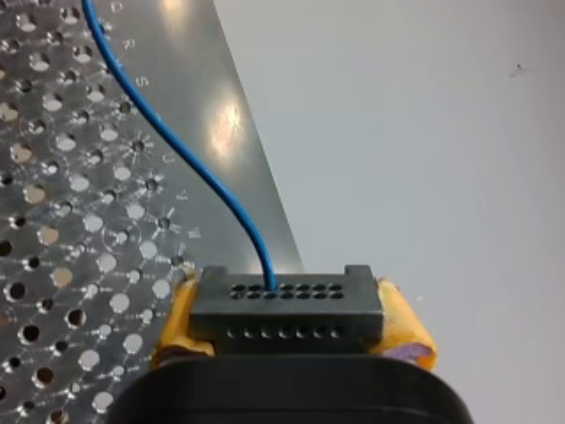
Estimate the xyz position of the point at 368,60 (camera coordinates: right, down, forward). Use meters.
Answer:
(0.165, -0.291, 1.040)

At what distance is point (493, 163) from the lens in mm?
1088

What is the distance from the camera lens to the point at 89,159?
0.829ft

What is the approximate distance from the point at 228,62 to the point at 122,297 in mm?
132

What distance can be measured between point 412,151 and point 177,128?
0.827 meters

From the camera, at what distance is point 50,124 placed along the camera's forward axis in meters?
0.249

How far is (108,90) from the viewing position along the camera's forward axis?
10.23 inches

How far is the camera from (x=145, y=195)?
0.844 ft

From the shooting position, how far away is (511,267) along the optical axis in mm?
1057

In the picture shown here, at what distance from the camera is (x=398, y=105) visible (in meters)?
1.042

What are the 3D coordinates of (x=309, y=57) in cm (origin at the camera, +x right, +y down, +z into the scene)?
(5.1, -28.9, 100.5)

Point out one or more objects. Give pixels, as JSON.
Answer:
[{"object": "connector", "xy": [286, 299]}]

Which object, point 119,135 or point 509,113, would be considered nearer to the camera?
point 119,135

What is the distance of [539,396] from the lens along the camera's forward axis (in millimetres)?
1029

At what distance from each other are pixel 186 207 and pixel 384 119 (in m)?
0.821

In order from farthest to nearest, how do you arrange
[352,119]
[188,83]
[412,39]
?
[412,39] > [352,119] > [188,83]

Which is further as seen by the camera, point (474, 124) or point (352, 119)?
point (474, 124)

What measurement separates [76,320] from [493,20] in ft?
3.795
